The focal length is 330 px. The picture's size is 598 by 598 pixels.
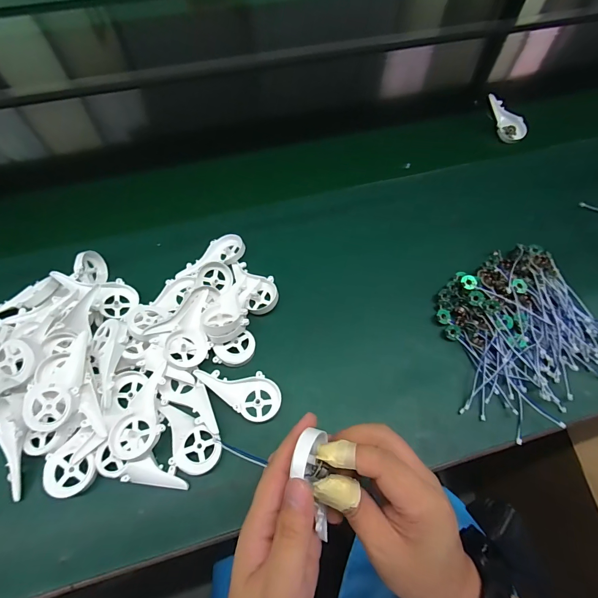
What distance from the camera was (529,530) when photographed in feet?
2.36

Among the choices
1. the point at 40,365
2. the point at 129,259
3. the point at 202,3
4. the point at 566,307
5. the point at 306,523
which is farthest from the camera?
the point at 202,3

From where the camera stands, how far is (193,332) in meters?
0.38

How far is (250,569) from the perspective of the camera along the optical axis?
0.21 m

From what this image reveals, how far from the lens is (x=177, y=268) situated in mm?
439

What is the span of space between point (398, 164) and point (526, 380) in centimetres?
38.8

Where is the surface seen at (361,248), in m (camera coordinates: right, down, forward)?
(0.087, -0.070, 0.469)

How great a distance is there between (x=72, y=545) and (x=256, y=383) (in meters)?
0.21

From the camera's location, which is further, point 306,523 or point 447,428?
point 447,428

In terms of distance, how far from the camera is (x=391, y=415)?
0.35 m

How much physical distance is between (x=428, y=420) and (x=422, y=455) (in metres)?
0.04

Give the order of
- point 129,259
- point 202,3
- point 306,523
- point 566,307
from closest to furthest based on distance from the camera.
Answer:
point 306,523
point 566,307
point 129,259
point 202,3

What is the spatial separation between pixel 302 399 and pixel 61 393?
234mm

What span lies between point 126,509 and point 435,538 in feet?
0.89

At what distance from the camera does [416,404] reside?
358 millimetres

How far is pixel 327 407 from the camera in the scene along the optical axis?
1.177 feet

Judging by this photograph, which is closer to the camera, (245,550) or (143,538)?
(245,550)

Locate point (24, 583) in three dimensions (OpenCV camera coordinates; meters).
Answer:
(-0.236, 0.245, 0.288)

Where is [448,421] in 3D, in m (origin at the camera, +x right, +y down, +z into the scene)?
(0.157, 0.129, 0.351)

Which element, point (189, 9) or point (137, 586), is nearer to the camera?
point (137, 586)

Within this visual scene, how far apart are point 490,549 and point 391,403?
0.14 m

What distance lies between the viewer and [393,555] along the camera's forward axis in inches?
8.43

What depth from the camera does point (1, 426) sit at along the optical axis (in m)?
0.34
